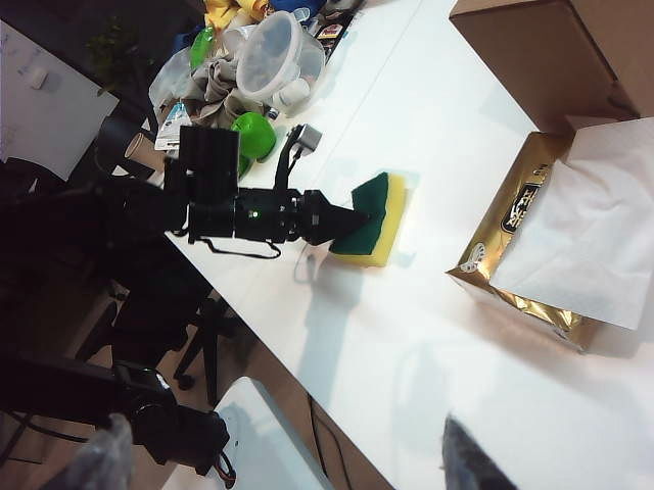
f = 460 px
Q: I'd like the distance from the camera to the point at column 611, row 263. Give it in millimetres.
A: Close to 283 millimetres.
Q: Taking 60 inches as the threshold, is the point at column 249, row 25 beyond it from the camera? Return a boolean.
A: false
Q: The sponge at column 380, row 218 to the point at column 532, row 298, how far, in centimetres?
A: Looks like 22.8 centimetres.
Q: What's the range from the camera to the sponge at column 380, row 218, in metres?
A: It's roughly 0.508 metres from the lens.
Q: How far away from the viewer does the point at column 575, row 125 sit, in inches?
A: Estimated at 13.1 inches.
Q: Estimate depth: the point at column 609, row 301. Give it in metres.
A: Maybe 0.282 metres.
